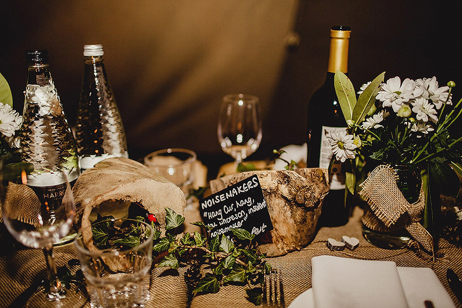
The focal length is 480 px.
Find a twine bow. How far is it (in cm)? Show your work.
Pixel: (393, 207)
Edge pixels: (367, 178), (433, 254)
Apparent size = √((433 − 367)² + (254 − 178)²) = 101 px
Actual size ≈ 13.2 cm
Distance from the camera = focal length × actual size / apparent size = 480 × 13.2 / 101 = 62.7 cm
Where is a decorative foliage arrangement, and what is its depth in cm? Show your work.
Pixel: (198, 254)
Edge pixels: (96, 221), (267, 272)
Apparent size = √((267 − 96)² + (272 − 221)²) = 178 px
Actual size ≈ 22.5 cm
Distance from the camera = focal length × actual size / apparent size = 480 × 22.5 / 178 = 60.7 cm
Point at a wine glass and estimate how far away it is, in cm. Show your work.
Pixel: (239, 125)
Edge pixels: (238, 163), (240, 94)
Apparent size = √((240 − 238)² + (163 − 94)²) = 69 px
Actual size ≈ 12.5 cm
Distance from the camera = focal length × actual size / apparent size = 480 × 12.5 / 69 = 87.0 cm
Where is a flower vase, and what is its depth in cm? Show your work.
Pixel: (397, 228)
Edge pixels: (377, 246), (411, 168)
Apparent size = √((411 − 377)² + (246 − 168)²) = 85 px
Actual size ≈ 11.7 cm
Distance from the camera = focal length × actual size / apparent size = 480 × 11.7 / 85 = 66.1 cm
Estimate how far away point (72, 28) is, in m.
1.08
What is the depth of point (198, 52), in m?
1.14
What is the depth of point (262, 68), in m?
1.18
